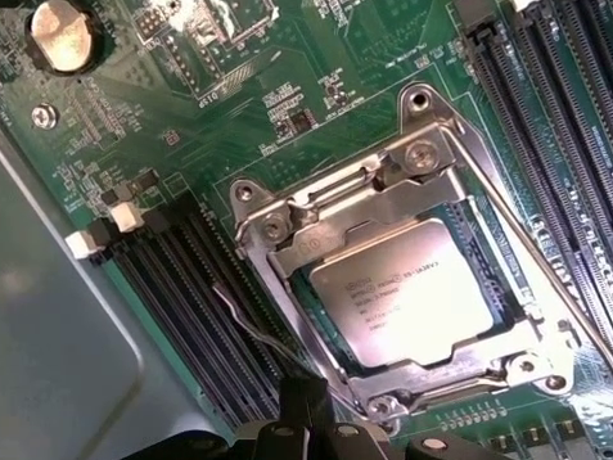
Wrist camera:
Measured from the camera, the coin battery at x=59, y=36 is 14.2 centimeters away.
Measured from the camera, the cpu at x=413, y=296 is 14.9 centimeters away.
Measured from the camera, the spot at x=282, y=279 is 15.7 centimeters away.
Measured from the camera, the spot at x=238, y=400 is 18.5 centimeters away.
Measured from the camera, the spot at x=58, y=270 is 16.2 centimeters away.
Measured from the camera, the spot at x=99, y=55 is 14.6 centimeters away.
